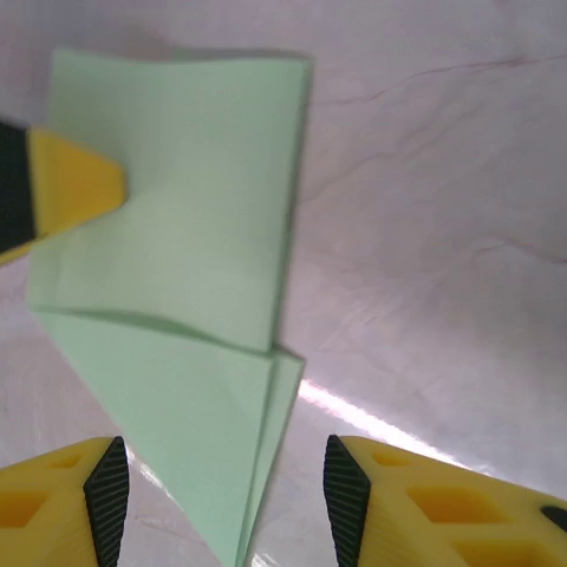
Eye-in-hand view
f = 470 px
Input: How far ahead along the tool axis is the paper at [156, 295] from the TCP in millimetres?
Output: 103 millimetres.
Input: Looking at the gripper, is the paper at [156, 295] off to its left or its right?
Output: Left.
